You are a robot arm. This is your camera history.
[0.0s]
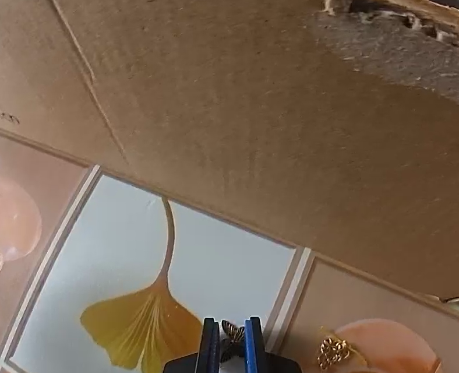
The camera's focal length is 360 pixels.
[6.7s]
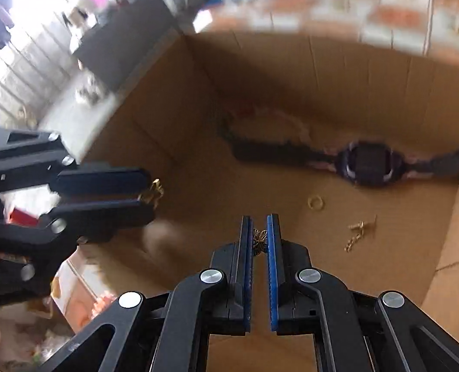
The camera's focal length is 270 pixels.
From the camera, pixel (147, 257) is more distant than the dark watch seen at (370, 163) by 6.3 centimetres.
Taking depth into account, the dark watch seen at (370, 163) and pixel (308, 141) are 6.7 centimetres apart.
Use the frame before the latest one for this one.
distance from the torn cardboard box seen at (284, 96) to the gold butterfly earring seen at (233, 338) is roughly 8.8 centimetres
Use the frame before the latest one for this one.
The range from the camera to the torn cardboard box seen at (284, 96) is 6.5 centimetres.
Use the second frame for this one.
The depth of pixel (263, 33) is 18.6 centimetres.
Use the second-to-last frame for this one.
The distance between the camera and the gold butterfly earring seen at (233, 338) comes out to 11.8 centimetres.
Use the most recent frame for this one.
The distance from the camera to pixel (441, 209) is 17.5 centimetres.
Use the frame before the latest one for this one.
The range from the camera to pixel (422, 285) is 11.5 centimetres.
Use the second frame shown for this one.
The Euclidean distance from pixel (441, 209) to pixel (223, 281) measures 20.5 centimetres.
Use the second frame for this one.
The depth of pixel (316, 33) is 16.0 centimetres.
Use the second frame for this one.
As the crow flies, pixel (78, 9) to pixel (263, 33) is 157.6 centimetres.
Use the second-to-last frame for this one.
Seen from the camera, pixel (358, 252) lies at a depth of 11.5 centimetres.
